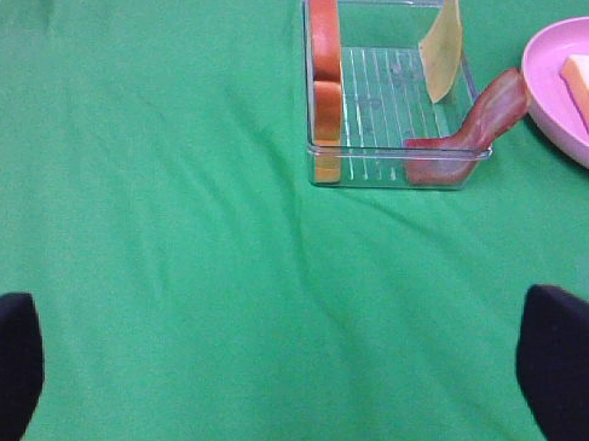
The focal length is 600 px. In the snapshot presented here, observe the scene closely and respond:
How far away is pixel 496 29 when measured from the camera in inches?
23.21

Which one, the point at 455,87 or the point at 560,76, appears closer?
the point at 455,87

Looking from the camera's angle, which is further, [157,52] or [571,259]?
[157,52]

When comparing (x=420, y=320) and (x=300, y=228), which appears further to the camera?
(x=300, y=228)

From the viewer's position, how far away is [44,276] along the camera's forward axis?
1.305 feet

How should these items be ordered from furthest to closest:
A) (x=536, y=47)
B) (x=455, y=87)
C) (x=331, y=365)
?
(x=536, y=47) → (x=455, y=87) → (x=331, y=365)

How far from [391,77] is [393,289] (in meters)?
0.219

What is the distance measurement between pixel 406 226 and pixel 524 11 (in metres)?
0.318

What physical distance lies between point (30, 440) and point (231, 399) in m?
0.111

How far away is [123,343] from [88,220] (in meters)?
0.101

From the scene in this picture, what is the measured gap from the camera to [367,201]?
452 mm

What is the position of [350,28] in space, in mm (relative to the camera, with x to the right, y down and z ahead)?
(54, -188, 572)

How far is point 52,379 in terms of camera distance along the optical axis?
1.177ft

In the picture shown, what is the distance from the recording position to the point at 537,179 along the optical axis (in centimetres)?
47.6

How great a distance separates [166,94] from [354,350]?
272 millimetres

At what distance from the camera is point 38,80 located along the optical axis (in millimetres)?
508

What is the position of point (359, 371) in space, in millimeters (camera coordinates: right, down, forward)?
(40, 91, 374)

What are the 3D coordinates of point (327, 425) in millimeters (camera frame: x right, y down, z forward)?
(18, 117, 354)

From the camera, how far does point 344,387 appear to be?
36.8cm

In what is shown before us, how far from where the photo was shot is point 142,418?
1.147 feet

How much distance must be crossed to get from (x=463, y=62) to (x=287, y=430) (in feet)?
1.039

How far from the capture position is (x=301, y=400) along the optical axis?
36.1 cm

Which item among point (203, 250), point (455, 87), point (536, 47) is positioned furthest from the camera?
point (536, 47)
